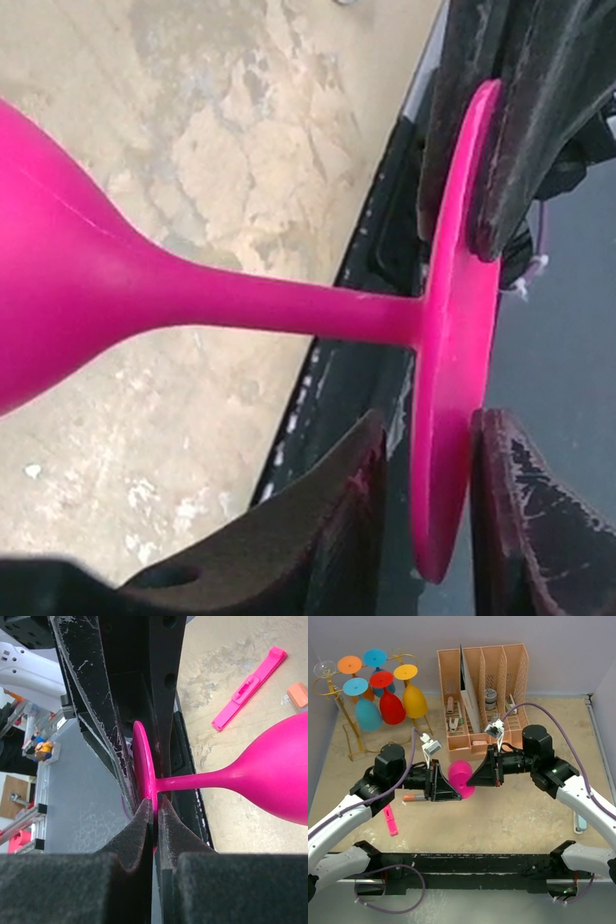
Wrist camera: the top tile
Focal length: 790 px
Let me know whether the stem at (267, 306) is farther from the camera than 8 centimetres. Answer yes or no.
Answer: yes
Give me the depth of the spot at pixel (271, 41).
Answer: approx. 50.4 centimetres
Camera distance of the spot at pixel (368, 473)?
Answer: approx. 11.1 centimetres
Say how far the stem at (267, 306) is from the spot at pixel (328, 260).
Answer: approx. 35.9 centimetres
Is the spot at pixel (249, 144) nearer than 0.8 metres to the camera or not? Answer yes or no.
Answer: yes
